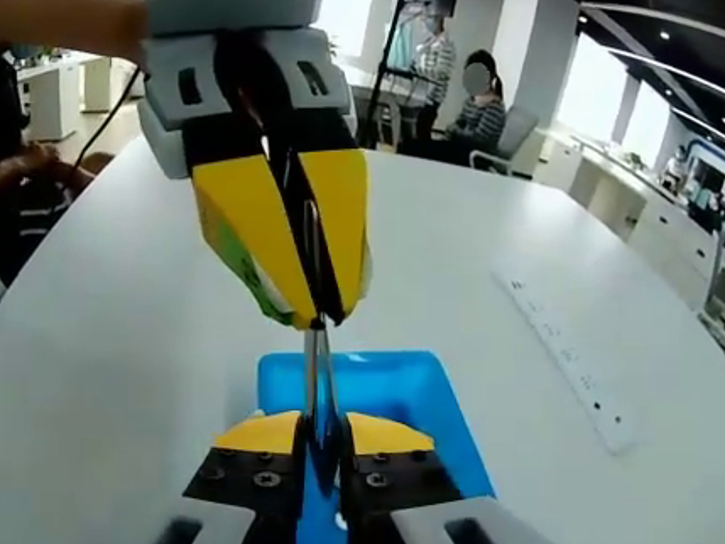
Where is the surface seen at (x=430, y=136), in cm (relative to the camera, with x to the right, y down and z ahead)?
(50.2, -97.0, 241.3)

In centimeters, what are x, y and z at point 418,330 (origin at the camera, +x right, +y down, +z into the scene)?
(5.4, 5.6, 33.9)

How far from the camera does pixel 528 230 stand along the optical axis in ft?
2.054

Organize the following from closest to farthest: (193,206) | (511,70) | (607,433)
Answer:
(607,433), (193,206), (511,70)

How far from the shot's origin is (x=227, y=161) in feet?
0.286

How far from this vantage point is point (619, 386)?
32.8cm

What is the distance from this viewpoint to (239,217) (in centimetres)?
8.2

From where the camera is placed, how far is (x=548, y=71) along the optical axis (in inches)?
131.64

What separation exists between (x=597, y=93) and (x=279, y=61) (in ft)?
19.565

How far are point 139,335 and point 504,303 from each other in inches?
15.31

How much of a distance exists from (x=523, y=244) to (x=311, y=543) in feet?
1.785

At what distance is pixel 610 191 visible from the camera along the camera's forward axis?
8.593 feet

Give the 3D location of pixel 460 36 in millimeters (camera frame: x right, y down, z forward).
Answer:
(1309, -2912, 3655)

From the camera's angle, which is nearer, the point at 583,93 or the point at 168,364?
the point at 168,364

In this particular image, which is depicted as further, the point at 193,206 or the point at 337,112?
the point at 193,206

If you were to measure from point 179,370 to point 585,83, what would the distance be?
5774 mm

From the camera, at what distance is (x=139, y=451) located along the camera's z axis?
174mm

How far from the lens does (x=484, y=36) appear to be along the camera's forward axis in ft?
12.088

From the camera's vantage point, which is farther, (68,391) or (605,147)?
(605,147)

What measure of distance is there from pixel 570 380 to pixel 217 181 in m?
0.379

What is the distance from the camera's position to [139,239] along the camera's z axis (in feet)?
1.119

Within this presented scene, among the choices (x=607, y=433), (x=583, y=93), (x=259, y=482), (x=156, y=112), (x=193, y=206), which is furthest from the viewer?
(x=583, y=93)

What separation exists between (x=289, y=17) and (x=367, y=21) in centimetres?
442.1
